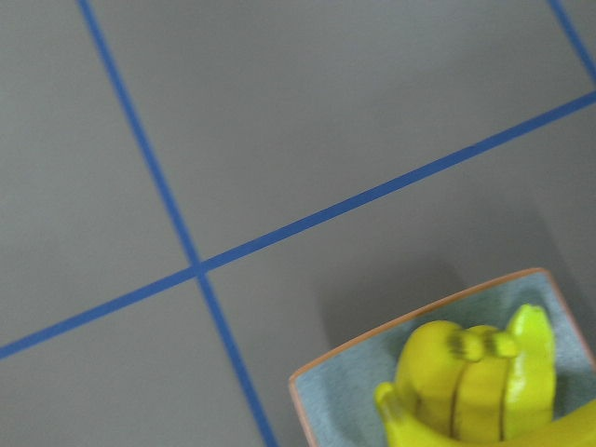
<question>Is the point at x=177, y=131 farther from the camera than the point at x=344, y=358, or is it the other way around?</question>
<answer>the point at x=177, y=131</answer>
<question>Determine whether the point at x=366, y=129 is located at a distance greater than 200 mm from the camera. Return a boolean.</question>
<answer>true</answer>
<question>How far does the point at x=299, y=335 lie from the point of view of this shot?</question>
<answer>379 mm</answer>
